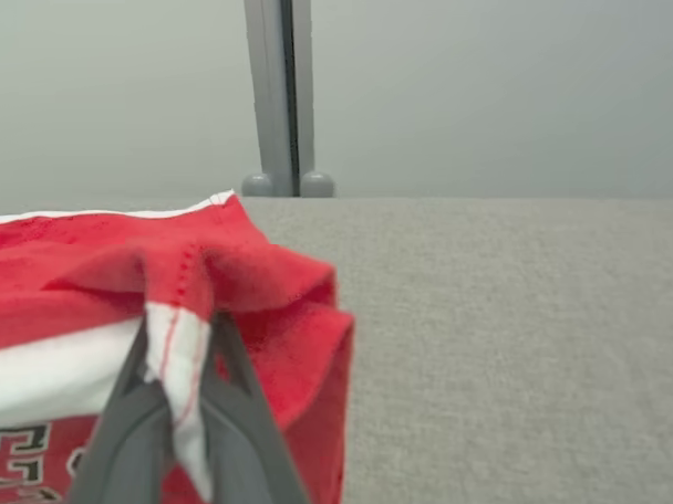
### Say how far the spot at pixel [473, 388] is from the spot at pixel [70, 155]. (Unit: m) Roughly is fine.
Around 0.62 m, point to point.

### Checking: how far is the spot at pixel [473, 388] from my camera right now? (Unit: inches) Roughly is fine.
Approximately 9 in.

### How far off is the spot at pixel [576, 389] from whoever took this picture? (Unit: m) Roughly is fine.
Around 0.22 m.

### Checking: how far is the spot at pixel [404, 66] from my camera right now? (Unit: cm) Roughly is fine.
Roughly 58 cm.

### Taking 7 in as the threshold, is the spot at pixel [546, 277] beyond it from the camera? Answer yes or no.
yes

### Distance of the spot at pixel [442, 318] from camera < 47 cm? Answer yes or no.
yes

